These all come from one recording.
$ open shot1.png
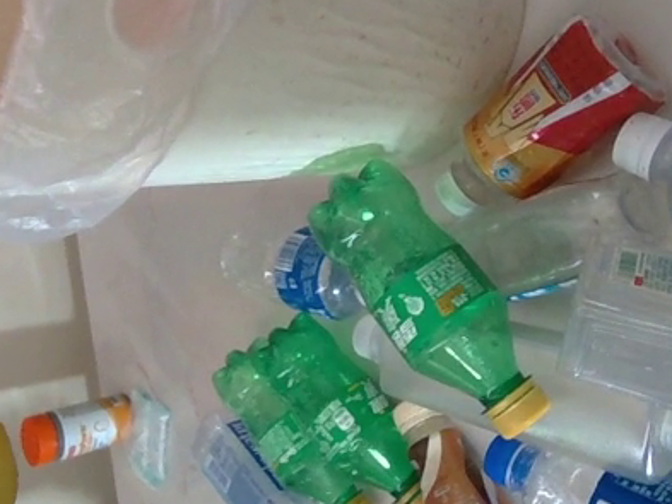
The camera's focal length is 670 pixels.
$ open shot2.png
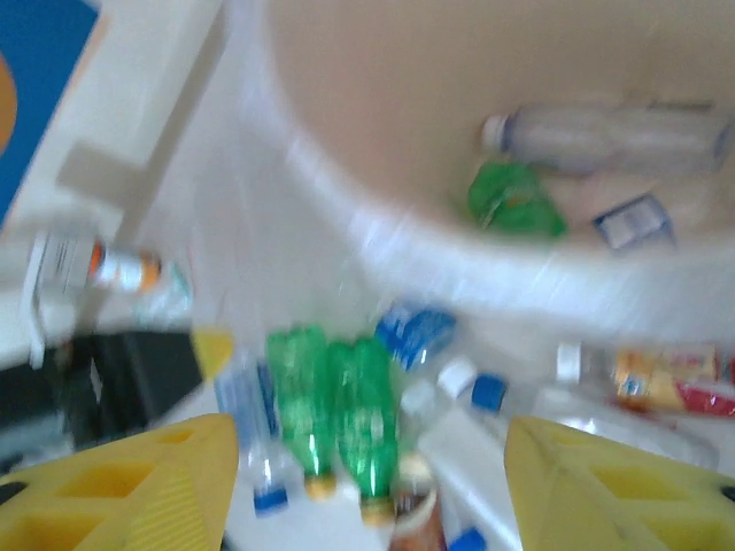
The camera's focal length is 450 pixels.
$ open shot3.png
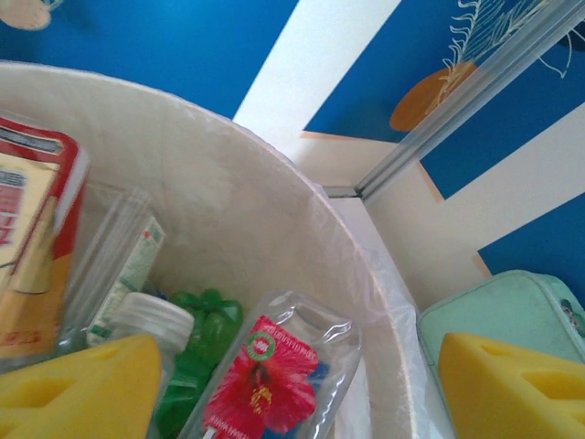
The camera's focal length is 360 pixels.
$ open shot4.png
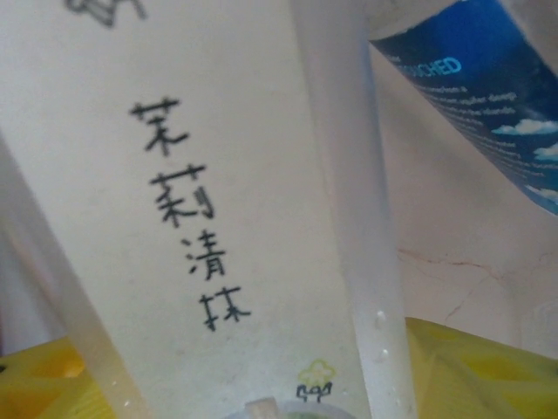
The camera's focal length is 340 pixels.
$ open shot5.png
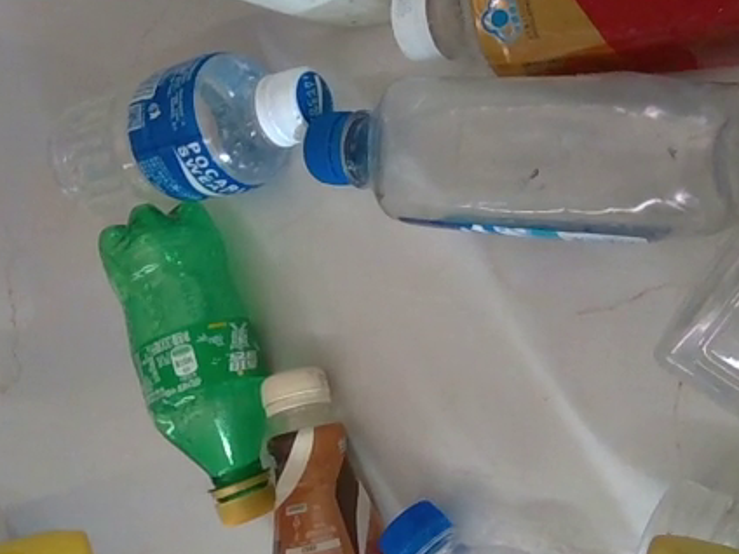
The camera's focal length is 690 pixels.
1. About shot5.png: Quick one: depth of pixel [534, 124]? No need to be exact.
22 centimeters
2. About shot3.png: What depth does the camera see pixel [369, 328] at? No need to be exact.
19 centimeters
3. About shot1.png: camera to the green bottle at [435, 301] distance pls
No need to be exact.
33 centimeters
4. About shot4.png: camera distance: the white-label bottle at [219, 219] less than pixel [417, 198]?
yes
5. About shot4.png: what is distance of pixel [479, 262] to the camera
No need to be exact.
12 centimeters
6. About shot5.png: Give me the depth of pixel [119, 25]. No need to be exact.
42 centimeters
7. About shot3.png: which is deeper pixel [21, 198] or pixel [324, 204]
pixel [324, 204]
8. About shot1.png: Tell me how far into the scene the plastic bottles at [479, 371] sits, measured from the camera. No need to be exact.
34 centimeters
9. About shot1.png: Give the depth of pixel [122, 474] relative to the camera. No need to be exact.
79 centimeters
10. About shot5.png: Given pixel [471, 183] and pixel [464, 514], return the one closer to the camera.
pixel [471, 183]
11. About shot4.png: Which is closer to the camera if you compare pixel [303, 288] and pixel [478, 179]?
pixel [303, 288]
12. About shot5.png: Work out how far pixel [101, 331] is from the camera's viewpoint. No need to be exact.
44 centimeters
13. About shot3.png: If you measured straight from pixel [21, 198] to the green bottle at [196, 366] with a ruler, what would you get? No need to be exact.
14 centimeters
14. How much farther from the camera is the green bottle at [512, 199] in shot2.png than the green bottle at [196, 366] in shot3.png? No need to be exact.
14 centimeters
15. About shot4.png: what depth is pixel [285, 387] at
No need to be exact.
7 centimeters
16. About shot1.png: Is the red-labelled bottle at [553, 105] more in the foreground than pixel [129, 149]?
no
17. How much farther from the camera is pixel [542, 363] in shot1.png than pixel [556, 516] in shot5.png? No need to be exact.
9 centimeters
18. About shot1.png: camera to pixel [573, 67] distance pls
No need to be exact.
33 centimeters
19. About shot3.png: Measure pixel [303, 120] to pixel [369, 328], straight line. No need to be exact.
40 centimeters
